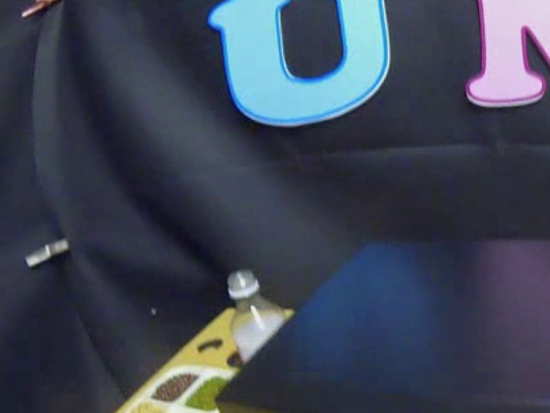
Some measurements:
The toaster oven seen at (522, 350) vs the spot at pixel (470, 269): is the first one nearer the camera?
yep

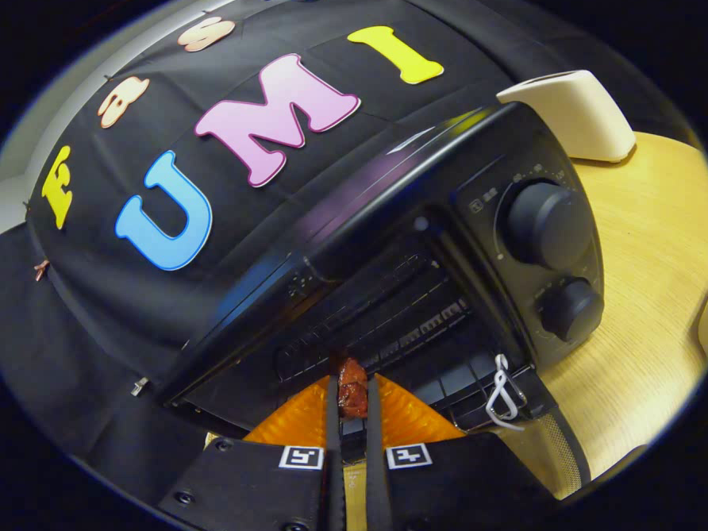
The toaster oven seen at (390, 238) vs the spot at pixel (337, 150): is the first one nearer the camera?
yep

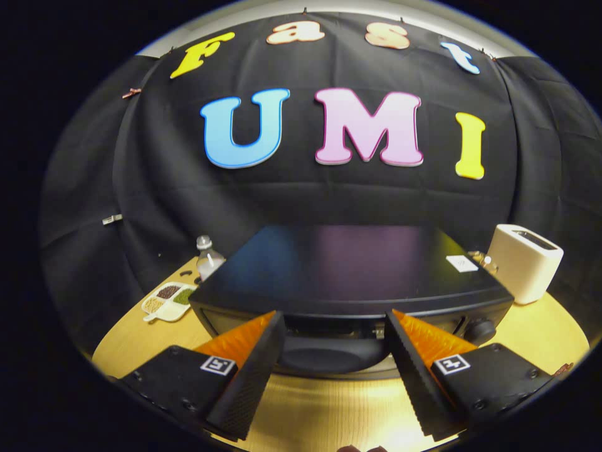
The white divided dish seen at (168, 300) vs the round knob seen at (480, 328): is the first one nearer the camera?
nope

